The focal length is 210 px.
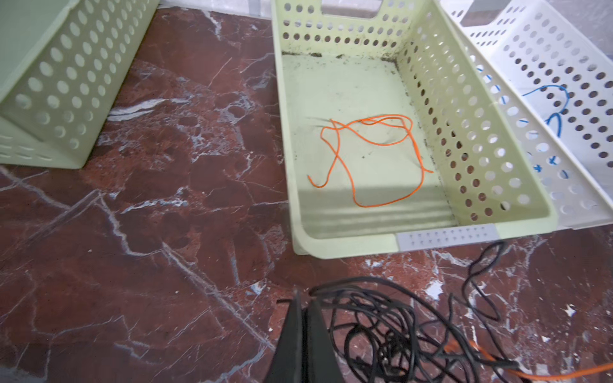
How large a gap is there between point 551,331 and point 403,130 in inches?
9.84

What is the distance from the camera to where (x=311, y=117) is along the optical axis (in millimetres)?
269

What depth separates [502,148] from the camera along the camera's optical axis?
20.2 cm

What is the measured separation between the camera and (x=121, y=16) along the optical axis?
23.1 centimetres

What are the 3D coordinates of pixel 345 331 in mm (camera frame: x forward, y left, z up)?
(188, -35, -115)

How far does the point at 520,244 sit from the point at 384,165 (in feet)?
0.593

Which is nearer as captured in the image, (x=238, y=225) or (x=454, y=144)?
(x=238, y=225)

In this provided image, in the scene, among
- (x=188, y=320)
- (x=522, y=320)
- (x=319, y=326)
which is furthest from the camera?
(x=522, y=320)

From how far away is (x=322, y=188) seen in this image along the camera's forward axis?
0.763 ft

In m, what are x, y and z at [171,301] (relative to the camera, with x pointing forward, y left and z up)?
(0.176, 0.110, -0.085)

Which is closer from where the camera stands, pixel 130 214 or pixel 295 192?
pixel 295 192

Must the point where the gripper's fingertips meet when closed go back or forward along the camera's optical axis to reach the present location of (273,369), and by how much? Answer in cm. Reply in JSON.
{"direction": "back", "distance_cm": 3.4}

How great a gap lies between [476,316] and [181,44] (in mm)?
453

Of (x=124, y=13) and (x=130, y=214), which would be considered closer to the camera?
(x=130, y=214)

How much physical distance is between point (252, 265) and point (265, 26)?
323mm

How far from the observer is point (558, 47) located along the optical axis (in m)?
0.318

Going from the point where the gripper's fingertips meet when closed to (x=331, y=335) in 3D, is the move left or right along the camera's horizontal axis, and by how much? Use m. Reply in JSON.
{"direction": "right", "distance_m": 0.023}

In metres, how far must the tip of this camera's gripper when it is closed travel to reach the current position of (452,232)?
0.116

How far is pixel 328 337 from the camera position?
0.236 feet

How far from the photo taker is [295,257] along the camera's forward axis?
0.671ft

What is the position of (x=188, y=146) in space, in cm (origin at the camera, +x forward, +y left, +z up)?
(23.1, 12.5, 4.4)

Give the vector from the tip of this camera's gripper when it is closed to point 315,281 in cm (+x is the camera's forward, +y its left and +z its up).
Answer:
(10.5, -1.0, -2.8)

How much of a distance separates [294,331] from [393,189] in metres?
0.209

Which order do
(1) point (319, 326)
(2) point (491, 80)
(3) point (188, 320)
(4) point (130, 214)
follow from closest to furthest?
(1) point (319, 326)
(3) point (188, 320)
(4) point (130, 214)
(2) point (491, 80)

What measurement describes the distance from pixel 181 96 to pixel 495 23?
472mm

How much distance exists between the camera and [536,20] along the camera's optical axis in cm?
33.1

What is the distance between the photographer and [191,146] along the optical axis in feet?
0.759
